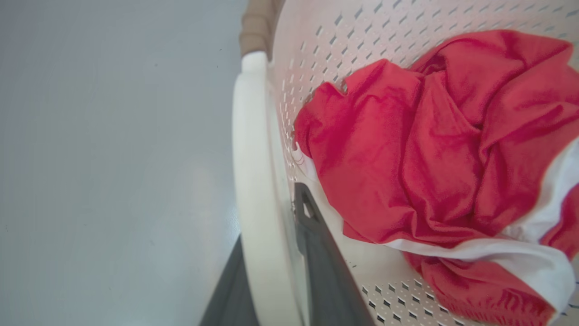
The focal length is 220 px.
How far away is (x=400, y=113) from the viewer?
16.6 centimetres

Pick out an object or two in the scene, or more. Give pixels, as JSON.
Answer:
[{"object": "crumpled red-and-white garment", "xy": [406, 149]}]

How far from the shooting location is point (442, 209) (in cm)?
15.5

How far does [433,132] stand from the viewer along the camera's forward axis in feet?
0.510

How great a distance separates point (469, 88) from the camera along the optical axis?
154mm

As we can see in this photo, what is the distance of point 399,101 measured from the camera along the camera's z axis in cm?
16.6

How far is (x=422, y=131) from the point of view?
0.155m

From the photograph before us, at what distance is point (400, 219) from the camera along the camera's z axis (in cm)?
15.3
